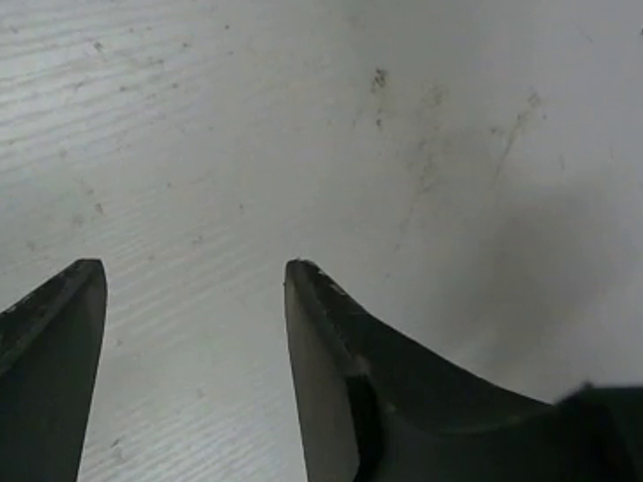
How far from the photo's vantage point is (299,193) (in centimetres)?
24.8

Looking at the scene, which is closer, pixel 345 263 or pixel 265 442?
pixel 265 442

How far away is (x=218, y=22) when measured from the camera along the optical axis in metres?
0.23

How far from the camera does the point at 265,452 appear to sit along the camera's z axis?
9.15 inches

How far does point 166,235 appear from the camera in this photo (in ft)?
0.70

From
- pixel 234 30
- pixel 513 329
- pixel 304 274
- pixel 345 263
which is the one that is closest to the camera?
pixel 304 274

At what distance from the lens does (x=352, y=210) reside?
26.3 cm

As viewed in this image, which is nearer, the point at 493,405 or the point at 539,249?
the point at 493,405

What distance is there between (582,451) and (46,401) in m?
0.08

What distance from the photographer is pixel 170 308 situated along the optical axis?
0.21 metres

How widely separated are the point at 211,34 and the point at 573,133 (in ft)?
0.67

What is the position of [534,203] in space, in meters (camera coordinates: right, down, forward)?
(0.096, -0.018, 0.333)

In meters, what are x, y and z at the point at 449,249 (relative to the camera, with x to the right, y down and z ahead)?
(0.051, 0.003, 0.295)

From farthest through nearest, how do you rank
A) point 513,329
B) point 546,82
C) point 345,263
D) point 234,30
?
1. point 546,82
2. point 513,329
3. point 345,263
4. point 234,30

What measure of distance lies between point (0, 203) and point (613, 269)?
29.9cm

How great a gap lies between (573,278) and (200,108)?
0.683 ft

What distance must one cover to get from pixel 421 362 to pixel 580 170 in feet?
0.96

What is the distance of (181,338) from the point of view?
0.705 feet

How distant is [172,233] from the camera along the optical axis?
8.45 inches

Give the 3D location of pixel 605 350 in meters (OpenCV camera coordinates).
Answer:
(0.134, 0.052, 0.358)

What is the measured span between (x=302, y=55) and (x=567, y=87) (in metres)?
0.17

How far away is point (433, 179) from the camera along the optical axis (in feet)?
0.96

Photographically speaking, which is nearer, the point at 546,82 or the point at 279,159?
the point at 279,159
